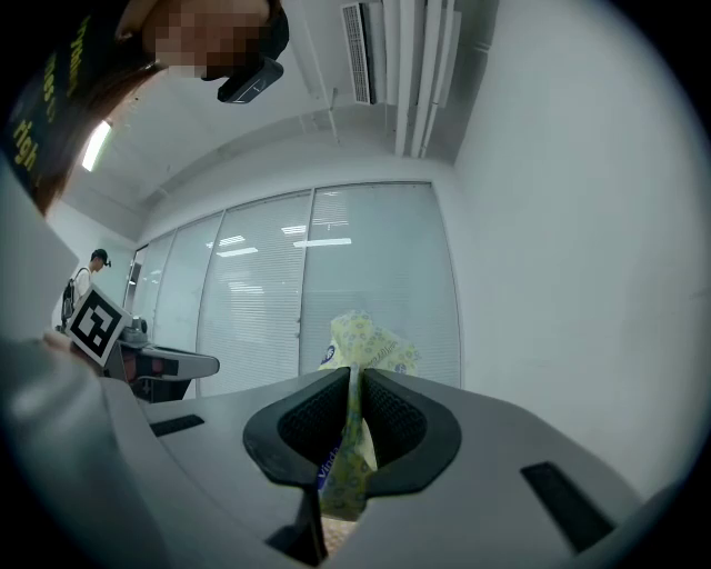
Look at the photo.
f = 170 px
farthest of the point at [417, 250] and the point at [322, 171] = point at [322, 171]
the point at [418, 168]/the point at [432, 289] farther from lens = point at [418, 168]
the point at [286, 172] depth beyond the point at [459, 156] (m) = 0.3
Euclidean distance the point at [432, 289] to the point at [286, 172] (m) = 1.8
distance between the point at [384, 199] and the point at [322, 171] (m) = 0.7
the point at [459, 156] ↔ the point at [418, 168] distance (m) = 0.4
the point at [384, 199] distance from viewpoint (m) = 1.3
